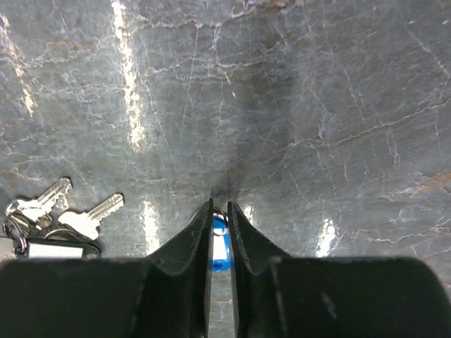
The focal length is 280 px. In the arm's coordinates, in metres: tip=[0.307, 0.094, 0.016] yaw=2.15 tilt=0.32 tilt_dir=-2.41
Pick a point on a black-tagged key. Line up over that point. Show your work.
Black-tagged key: pixel (39, 248)
Where the gripper would land: (221, 201)
Error right in the picture ≈ -0.110 m
Error up in the picture ≈ -0.032 m
Picture right, in the arm's axes = (cos(yaw), sin(yaw)) = (cos(2.15), sin(2.15)) = (-0.547, 0.837)
Picture up, in the arm's axes = (-sin(yaw), cos(yaw)) = (-0.837, -0.547)
Move = error right × picture right + error up × picture up = -0.110 × (-0.547, 0.837) + (-0.032) × (-0.837, -0.547) = (0.087, -0.075) m
Target = tip + move = (0.307, 0.094) + (0.087, -0.075) = (0.394, 0.019) m
Length of the move = √(0.087² + (-0.075)²) = 0.115 m
Already lined up (within 0.02 m)? 0.115 ≥ 0.02, so no
